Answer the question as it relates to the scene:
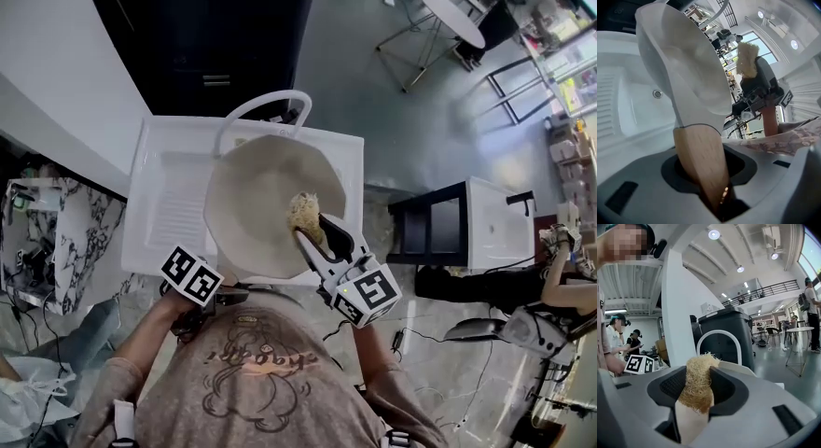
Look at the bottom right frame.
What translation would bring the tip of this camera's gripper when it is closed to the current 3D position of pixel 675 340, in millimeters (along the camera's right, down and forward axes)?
(-265, -13, 423)

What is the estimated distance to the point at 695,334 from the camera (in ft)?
3.470

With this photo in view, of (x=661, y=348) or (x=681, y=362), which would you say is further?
(x=661, y=348)

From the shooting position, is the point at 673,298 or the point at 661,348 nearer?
the point at 673,298

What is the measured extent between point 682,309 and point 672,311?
0.111m

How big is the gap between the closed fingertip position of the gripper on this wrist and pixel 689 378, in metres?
0.026

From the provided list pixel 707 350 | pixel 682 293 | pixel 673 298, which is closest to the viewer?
pixel 673 298

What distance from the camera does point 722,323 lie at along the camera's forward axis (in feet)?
2.176

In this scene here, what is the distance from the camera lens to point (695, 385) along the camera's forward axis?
0.318 feet

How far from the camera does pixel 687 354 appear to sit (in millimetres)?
601

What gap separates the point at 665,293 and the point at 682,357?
2.182ft

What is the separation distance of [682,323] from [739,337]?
559 mm

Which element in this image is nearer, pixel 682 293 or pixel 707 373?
pixel 707 373

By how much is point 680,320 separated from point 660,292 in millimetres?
1963

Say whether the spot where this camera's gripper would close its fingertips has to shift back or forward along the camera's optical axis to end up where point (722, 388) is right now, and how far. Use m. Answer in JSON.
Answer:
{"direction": "back", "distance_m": 0.030}

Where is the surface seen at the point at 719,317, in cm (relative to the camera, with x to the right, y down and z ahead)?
(10.8, -18.5, 66.4)

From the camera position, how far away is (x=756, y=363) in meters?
1.414

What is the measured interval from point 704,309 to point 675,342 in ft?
6.269

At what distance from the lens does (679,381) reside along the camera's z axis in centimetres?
8.0

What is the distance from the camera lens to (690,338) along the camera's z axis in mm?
651

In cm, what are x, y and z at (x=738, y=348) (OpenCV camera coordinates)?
(13.4, 5.6, 28.8)

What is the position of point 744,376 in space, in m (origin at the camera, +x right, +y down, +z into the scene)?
(0.044, 0.049, 0.070)

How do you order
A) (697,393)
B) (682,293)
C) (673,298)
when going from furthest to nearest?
(682,293) → (673,298) → (697,393)

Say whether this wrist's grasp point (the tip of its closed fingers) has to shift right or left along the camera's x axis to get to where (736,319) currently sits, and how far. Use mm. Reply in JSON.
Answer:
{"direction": "right", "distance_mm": 283}

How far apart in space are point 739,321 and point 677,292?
0.695 metres

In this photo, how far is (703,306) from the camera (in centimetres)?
217.7

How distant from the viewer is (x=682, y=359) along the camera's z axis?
1.833 ft
